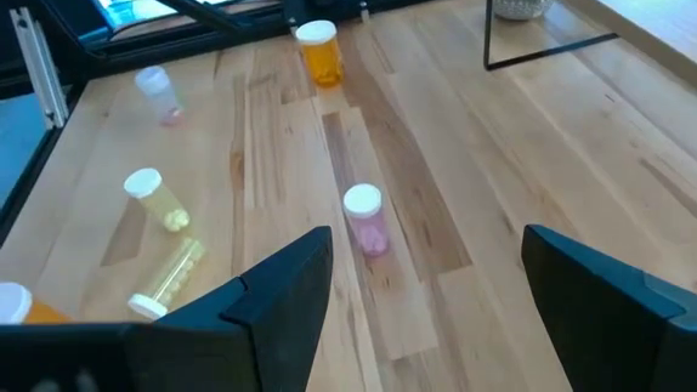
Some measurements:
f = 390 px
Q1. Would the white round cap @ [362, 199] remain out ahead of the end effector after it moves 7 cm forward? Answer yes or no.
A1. yes

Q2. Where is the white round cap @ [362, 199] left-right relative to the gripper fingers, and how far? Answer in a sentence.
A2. To line the gripper up with the white round cap @ [362, 199], it needs to move 3 cm to the left.

